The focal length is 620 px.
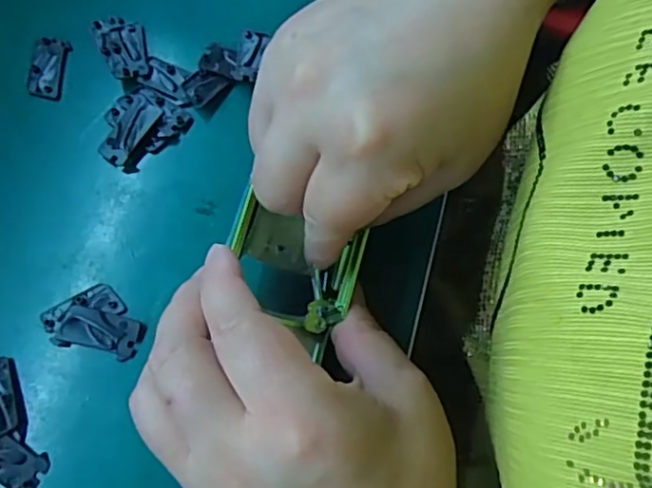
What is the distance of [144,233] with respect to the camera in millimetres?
295

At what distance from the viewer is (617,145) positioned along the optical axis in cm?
18.1

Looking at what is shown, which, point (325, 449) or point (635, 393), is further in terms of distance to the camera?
point (325, 449)

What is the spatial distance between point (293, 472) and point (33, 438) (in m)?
0.142

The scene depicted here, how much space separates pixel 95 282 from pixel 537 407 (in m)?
0.199

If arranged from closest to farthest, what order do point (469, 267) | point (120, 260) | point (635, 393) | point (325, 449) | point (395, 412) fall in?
point (635, 393)
point (325, 449)
point (395, 412)
point (120, 260)
point (469, 267)

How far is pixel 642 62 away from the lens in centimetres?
18.3

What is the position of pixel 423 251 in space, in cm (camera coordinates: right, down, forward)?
(4.5, 0.3, 28.7)

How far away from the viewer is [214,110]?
31.1 cm

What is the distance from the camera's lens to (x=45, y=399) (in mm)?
272

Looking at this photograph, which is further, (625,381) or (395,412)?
(395,412)

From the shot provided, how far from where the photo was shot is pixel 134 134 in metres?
0.301

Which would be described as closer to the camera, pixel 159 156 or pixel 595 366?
pixel 595 366

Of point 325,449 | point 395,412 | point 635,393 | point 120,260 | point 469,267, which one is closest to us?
point 635,393

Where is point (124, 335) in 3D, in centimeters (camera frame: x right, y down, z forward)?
(-9.0, 4.1, 27.6)

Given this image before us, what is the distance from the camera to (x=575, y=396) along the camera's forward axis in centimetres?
16.7

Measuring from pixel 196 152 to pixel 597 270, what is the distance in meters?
0.199

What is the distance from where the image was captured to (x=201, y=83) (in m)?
0.310

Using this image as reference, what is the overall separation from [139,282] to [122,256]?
15 millimetres

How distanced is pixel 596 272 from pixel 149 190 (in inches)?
8.14

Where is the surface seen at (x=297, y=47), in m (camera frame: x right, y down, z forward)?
(-0.009, -0.064, 0.204)

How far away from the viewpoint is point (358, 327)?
0.817 ft

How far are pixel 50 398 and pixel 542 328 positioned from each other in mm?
208
